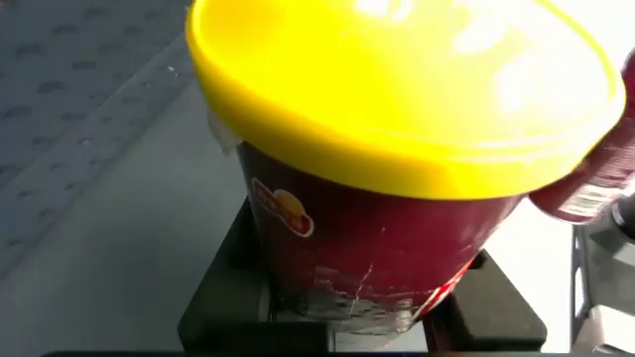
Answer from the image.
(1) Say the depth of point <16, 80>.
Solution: 18.4 cm.
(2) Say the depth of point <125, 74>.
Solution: 26.1 cm.
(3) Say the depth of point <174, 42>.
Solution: 30.8 cm.
